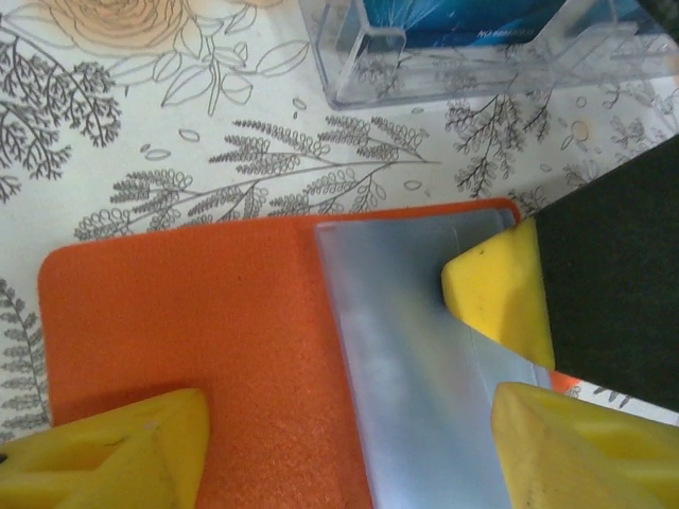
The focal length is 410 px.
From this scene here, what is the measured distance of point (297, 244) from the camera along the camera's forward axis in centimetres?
11.9

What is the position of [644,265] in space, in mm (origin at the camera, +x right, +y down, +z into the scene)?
(58, 2, 79)

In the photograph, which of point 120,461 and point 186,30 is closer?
point 120,461

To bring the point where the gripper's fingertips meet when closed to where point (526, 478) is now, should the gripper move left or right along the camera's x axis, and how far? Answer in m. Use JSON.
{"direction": "right", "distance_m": 0.034}

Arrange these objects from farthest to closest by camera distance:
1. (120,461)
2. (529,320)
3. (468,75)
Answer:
(468,75)
(529,320)
(120,461)

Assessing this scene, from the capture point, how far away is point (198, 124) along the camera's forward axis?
0.116 meters

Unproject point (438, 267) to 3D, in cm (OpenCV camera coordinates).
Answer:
(3.1, 0.4, 13.2)

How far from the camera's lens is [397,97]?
0.462 feet

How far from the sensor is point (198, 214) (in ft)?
0.369

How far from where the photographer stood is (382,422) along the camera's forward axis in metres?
0.118

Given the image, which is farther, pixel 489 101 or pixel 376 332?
pixel 489 101

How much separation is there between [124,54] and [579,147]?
168mm

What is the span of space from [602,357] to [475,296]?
0.107ft

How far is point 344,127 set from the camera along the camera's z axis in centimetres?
13.2

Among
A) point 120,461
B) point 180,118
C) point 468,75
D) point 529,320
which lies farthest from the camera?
point 468,75

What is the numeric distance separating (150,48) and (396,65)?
0.257 feet

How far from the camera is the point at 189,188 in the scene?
113 millimetres

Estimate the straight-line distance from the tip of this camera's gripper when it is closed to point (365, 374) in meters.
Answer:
0.025

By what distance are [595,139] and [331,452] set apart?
16.2cm

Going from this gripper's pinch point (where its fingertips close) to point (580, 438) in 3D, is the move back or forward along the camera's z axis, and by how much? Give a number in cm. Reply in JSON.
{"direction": "back", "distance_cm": 2.7}

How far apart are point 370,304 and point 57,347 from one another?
80 mm

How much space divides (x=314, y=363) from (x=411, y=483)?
45 millimetres

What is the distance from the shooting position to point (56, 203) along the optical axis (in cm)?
10.1

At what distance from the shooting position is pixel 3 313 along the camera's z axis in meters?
0.094

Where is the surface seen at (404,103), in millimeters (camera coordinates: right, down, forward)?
(21, -52, 142)

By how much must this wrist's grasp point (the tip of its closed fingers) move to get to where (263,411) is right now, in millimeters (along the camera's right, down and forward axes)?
(-23, 7, 15)
